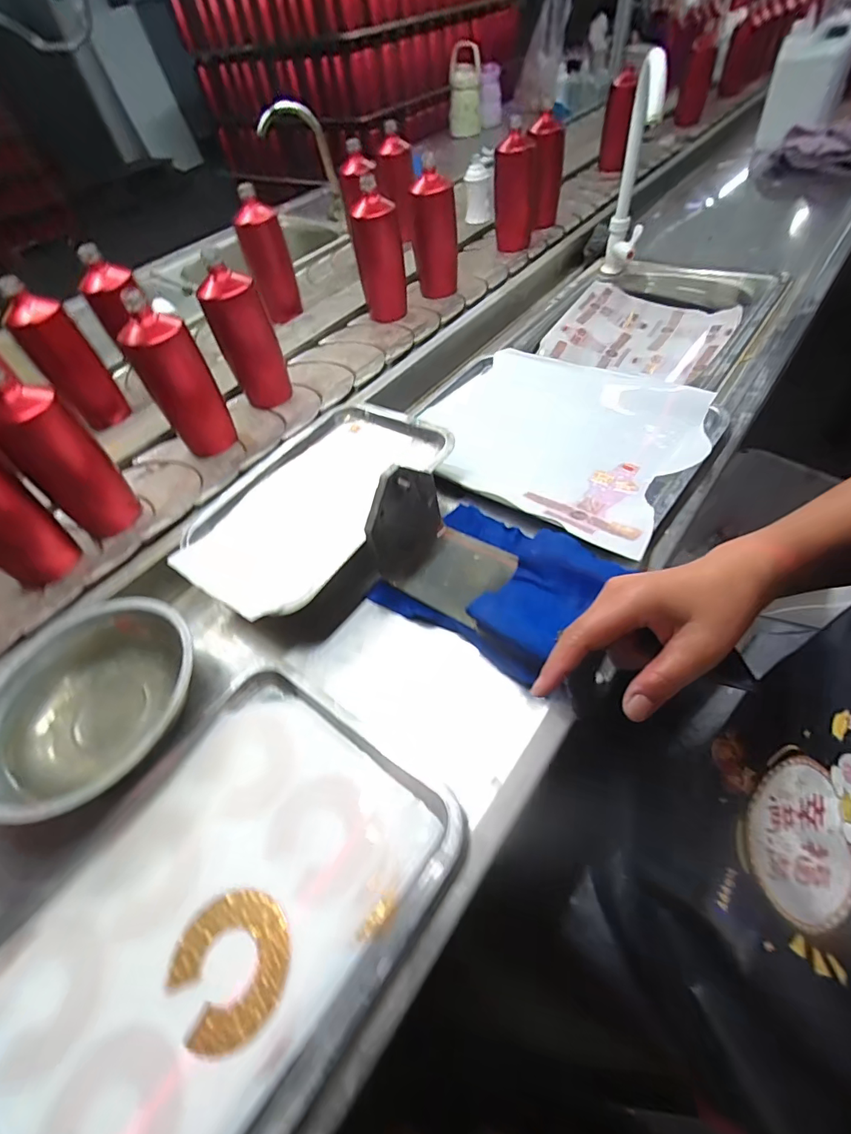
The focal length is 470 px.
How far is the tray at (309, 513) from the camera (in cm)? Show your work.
Edges: (392, 413), (216, 601)
True size ≈ 30.1 cm
Apparent size = √((392 - 216)² + (601 - 413)²) = 258 px
Depth = focal length · true size / apparent size = 470 · 30.1 / 258 = 54.8 cm
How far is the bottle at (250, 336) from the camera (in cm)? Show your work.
Edges: (212, 264), (276, 408)
True size ≈ 23.0 cm
Apparent size = √((276 - 212)² + (408 - 264)²) = 158 px
Depth = focal length · true size / apparent size = 470 · 23.0 / 158 = 68.4 cm
